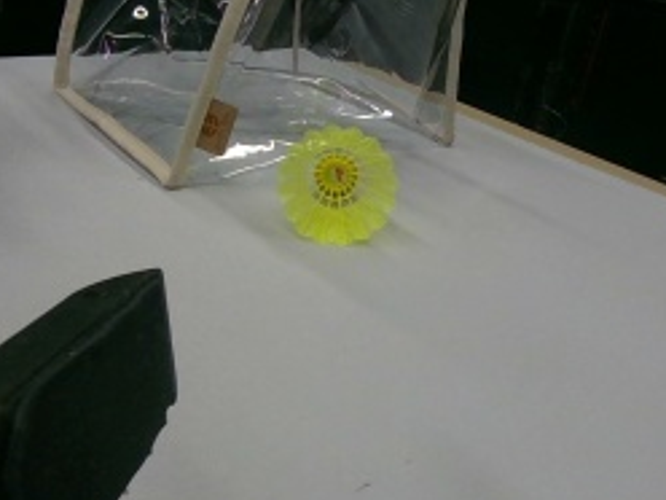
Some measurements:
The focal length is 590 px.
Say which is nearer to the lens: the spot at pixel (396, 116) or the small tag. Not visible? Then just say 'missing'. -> small tag
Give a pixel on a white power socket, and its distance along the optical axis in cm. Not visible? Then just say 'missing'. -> missing
